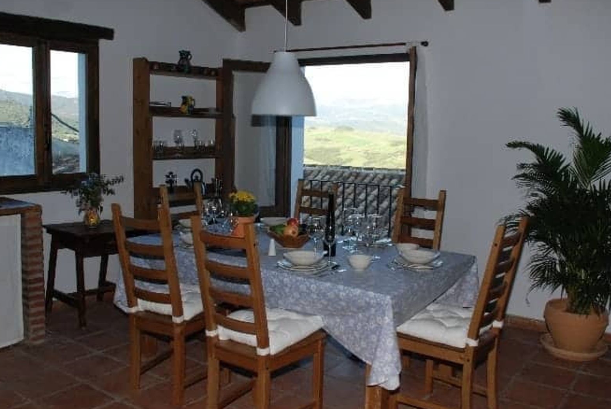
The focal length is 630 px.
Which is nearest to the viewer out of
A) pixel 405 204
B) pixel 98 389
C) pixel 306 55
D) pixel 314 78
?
pixel 98 389

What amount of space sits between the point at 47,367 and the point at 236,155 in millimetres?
2799

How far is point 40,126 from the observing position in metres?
4.56

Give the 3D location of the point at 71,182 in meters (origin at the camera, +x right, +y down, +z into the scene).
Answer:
(-1.76, -0.17, 4.78)

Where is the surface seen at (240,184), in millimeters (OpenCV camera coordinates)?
(-629, -192, 6091)

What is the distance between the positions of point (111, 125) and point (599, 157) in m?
3.55

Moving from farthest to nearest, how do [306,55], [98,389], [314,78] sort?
[314,78] > [306,55] > [98,389]

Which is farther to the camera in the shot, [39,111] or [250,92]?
[250,92]

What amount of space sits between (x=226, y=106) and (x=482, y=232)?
7.65 ft

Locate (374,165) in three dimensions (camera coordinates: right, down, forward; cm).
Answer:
(99, -56, 911)

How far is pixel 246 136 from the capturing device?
5945mm

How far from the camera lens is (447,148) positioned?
16.1 feet

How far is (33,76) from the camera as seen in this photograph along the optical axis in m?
4.50

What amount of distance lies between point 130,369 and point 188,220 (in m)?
0.90

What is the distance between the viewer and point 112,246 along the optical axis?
453cm

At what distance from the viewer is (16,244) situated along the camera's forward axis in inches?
155

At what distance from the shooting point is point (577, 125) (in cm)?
402

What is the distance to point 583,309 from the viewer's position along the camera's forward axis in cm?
396

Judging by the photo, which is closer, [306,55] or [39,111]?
[39,111]

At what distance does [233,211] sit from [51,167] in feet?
6.22

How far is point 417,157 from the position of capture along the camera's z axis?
192 inches

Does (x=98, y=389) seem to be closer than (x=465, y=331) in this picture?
No

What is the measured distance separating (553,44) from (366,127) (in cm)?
486
